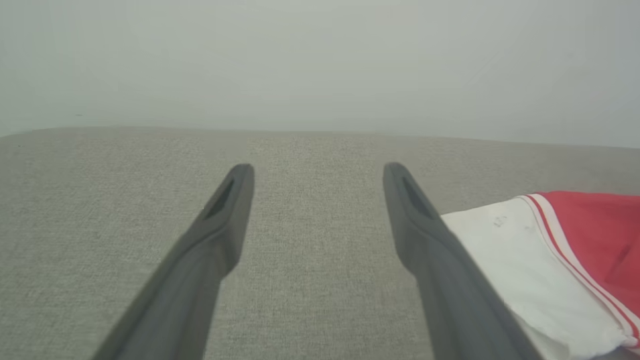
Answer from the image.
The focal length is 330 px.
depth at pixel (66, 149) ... 36.0cm.
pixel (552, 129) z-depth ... 63.4cm.
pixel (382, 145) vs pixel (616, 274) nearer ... Pixel (616, 274).
